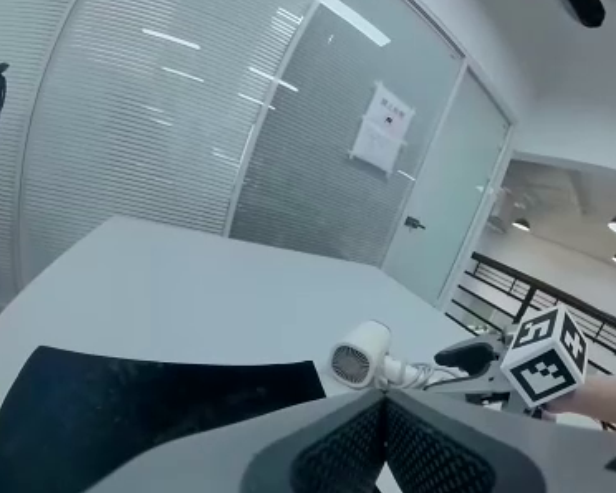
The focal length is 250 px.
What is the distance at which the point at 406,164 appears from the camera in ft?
5.067

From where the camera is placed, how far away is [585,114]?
1242 mm

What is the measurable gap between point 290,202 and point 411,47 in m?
1.241

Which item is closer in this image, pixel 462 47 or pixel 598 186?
pixel 462 47

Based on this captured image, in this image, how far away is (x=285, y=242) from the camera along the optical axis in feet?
4.756

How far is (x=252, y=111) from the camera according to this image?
3.877 ft

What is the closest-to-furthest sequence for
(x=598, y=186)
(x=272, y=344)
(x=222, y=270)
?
(x=272, y=344)
(x=222, y=270)
(x=598, y=186)

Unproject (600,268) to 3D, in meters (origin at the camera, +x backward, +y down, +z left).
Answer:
(-2.662, 0.306, -5.473)

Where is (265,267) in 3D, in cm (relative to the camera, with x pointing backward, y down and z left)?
(-70.6, 5.6, 11.6)

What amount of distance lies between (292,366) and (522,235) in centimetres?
622.1

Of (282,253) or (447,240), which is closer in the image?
(282,253)

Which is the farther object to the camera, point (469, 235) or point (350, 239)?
point (469, 235)

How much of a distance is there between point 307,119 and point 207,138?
491mm

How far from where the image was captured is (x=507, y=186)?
3.962 metres

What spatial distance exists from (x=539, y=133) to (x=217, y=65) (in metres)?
2.665

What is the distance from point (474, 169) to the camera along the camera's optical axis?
70.34 inches

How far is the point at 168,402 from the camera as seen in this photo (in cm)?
21.9

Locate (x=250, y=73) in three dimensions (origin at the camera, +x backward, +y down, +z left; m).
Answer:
(-1.118, -0.812, 0.309)

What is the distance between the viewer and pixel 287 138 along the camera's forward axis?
1274mm

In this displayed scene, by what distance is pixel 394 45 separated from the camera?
1.247 meters

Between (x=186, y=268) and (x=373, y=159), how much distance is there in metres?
1.254

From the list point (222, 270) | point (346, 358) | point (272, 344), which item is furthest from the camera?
point (222, 270)

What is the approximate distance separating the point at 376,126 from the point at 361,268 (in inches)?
36.48
